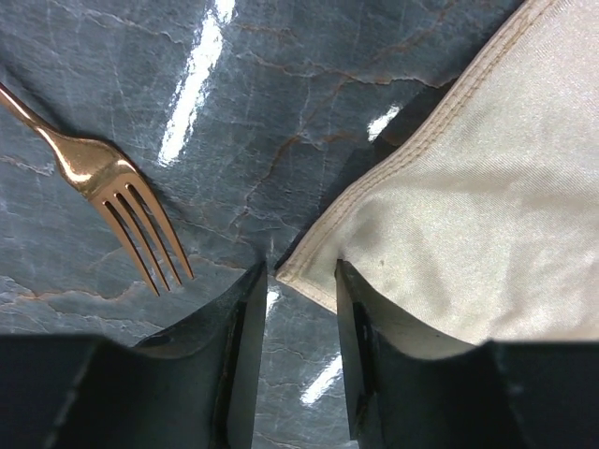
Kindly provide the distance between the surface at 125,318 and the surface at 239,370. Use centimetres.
roughly 10.0 centimetres
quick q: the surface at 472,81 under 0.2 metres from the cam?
yes
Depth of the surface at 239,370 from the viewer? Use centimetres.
Maybe 9.0 centimetres.
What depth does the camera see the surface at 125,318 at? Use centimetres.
Estimated at 16.6 centimetres.
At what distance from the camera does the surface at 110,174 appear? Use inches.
That's 5.0 inches.
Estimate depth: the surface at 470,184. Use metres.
Roughly 0.131 metres from the viewpoint.
